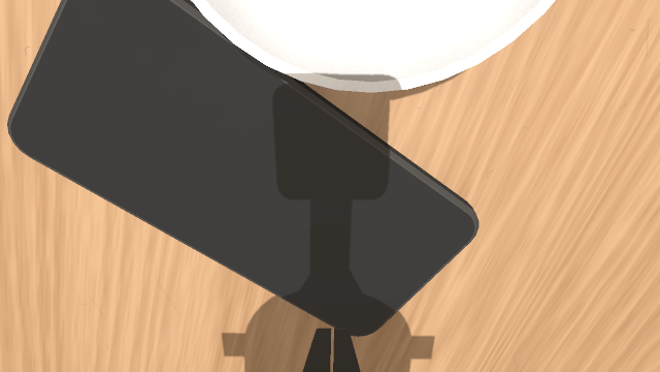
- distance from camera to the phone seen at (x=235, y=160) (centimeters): 16.0
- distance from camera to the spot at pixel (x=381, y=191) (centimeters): 16.6
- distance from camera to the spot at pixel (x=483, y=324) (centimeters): 20.5
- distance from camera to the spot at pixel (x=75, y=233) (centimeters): 18.3
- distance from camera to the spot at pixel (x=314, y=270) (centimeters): 18.1
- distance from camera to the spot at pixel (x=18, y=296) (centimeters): 19.7
